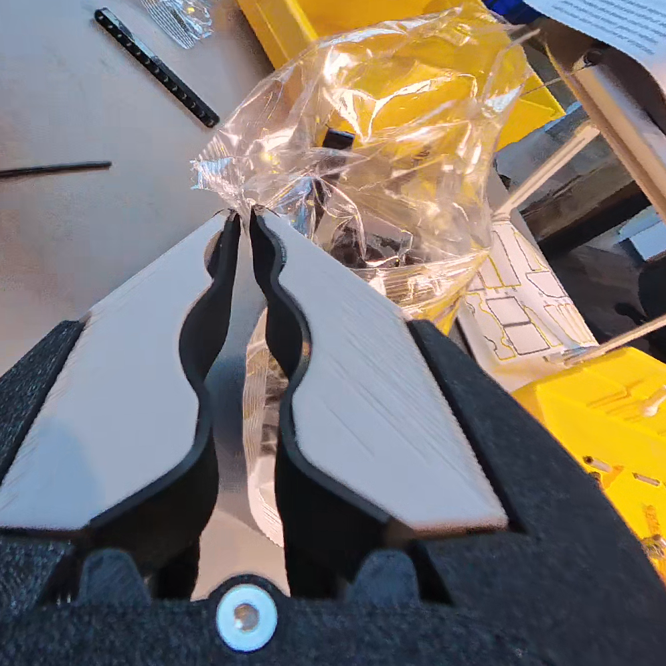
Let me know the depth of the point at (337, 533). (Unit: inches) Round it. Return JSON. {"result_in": 3}
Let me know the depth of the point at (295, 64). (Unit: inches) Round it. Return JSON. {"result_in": 5}
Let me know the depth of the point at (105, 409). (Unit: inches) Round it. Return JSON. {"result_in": 3}
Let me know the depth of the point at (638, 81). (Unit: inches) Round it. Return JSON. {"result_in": 15}
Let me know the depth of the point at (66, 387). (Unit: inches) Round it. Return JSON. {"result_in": 3}
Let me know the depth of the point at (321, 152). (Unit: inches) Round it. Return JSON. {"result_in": 6}
